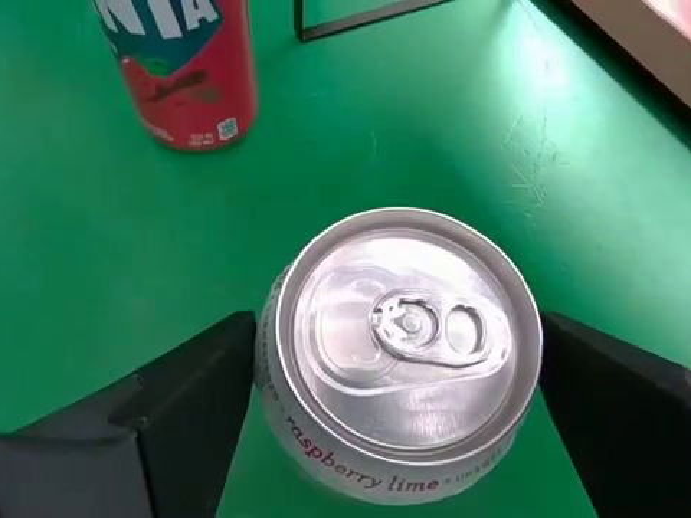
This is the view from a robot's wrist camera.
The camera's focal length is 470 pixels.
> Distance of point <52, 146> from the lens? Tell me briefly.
9.1 in.
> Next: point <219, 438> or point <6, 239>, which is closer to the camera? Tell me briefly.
That would be point <219, 438>.
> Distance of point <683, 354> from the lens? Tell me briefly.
Maybe 8.7 in.
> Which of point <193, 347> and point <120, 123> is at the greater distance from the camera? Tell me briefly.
Farther: point <120, 123>
